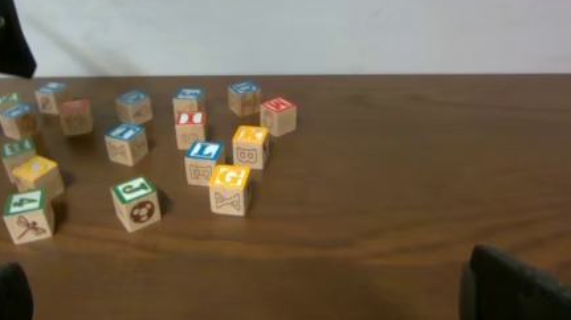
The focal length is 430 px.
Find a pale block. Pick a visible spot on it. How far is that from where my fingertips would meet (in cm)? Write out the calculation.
Where the fingertips would meet: pixel (236, 295), depth ≈ 9.5 cm
Pale block: pixel (133, 193), depth ≈ 34.5 cm
Forward = object depth − fingertip depth = 34.5 − 9.5 = 25.0 cm
Right of the fingertips ≈ -8.3 cm
Down from the fingertips ≈ 1.0 cm
Straight-line distance = √(forward² + right² + down²) = √(25.0² + (-8.3)² + 1.0²) = 26.4 cm
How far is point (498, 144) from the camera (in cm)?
43.7
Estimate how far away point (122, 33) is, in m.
0.606
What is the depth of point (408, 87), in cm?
55.9
